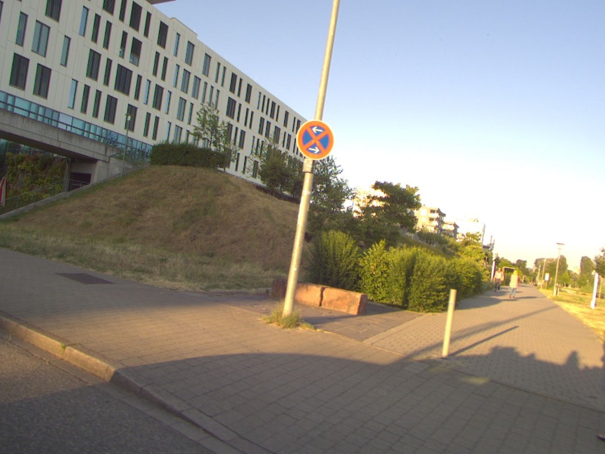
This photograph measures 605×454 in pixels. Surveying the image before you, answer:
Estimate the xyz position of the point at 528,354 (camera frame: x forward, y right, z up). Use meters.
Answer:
(7.12, 3.69, -2.00)

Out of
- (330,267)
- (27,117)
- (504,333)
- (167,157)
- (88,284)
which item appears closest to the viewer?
(88,284)

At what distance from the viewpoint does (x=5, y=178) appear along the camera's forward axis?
102 ft

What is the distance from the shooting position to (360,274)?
1286 centimetres

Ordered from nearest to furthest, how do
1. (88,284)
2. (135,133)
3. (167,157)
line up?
(88,284)
(167,157)
(135,133)

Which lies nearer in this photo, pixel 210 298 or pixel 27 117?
pixel 210 298

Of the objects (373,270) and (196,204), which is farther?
(196,204)

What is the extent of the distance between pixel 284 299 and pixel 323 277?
2.45 metres

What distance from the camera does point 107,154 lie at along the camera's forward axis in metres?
32.5

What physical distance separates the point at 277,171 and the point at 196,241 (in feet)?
42.1

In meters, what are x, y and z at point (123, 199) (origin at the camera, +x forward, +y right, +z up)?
(25.58, -10.64, 1.59)

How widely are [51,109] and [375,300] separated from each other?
39.9 metres

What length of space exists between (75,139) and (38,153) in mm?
7329

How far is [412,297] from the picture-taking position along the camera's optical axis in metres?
10.6

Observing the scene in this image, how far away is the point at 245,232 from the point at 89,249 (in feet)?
28.2

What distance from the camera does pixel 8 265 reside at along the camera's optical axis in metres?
8.86

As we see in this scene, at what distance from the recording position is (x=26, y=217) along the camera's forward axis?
922 inches

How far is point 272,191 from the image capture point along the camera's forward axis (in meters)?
33.0

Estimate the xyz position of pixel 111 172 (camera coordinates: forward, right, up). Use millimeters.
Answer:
(33024, -14649, 3995)

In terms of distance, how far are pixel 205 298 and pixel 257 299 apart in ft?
4.32

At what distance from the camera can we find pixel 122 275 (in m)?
9.35

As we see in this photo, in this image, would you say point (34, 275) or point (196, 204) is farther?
point (196, 204)

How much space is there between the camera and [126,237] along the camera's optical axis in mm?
20231
